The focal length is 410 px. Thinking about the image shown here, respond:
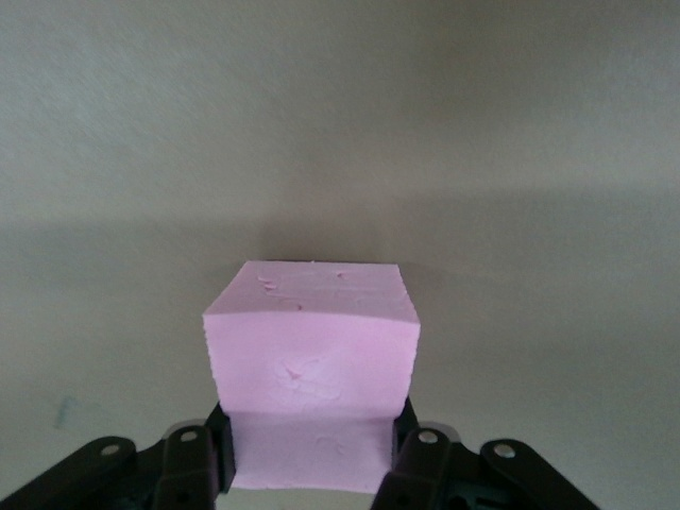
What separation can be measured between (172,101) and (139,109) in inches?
0.55

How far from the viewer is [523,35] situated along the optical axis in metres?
0.160

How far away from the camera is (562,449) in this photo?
206 mm

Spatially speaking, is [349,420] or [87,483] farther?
[349,420]

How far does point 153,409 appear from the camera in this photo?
0.640 feet

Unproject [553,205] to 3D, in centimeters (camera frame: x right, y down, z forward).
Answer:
(9.0, -2.3, 17.6)

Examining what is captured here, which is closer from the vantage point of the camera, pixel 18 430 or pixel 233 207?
pixel 233 207

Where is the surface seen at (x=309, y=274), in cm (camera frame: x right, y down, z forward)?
(-1.2, 0.5, 14.6)

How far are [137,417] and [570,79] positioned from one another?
243mm

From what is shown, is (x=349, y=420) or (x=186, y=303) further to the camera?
(x=186, y=303)

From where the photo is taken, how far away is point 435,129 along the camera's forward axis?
0.550 ft

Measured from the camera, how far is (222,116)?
0.165m

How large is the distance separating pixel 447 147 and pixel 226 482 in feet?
0.484

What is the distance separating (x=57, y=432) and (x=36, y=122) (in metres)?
0.144

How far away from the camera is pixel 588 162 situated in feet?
0.564

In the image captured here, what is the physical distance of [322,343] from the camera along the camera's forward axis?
0.116 metres

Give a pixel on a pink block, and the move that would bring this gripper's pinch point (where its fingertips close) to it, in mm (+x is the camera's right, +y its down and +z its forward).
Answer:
(311, 372), offset (1, -30, -45)

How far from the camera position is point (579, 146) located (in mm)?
170
